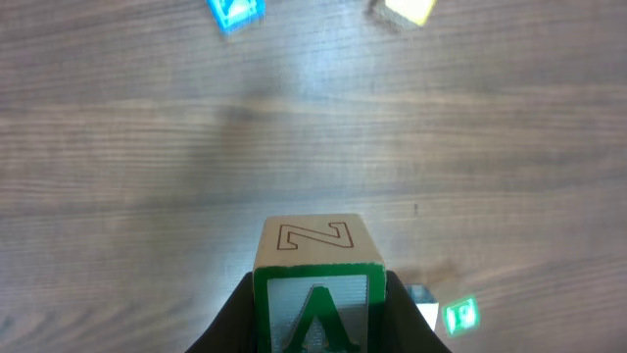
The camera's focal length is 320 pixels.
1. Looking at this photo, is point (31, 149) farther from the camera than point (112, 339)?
Nope.
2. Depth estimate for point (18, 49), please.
About 8.3 inches.
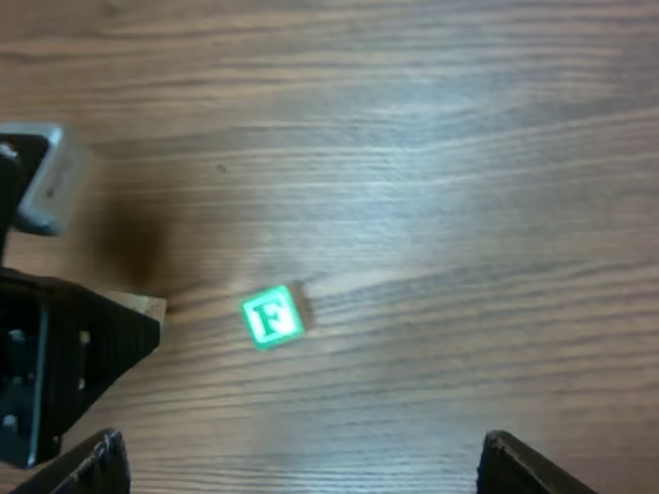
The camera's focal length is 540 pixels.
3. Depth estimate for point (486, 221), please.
About 12.3 inches.
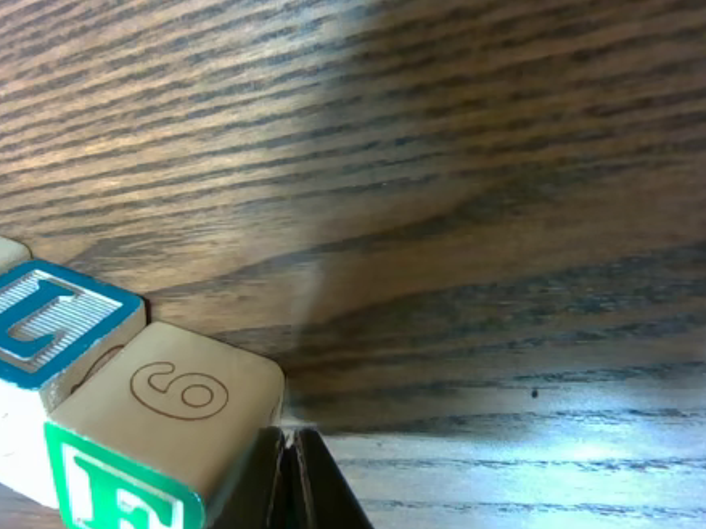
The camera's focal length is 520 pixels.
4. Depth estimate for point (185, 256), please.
About 3.6 inches.
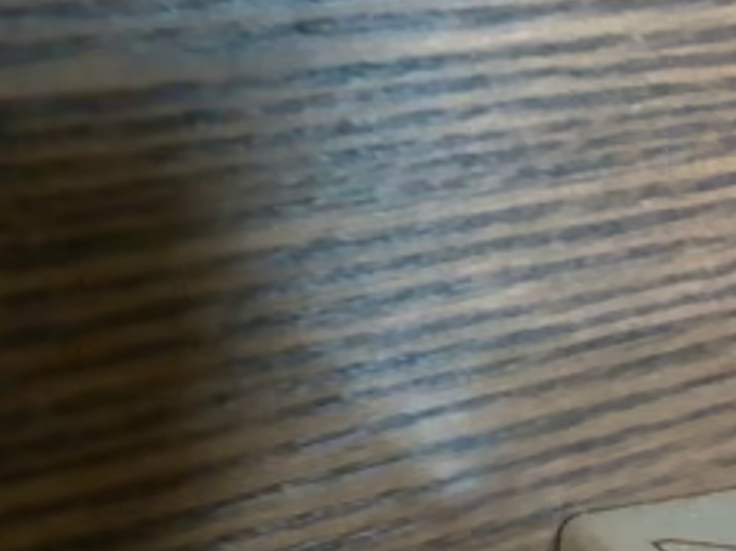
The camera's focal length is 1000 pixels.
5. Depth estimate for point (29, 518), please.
About 3.1 inches.
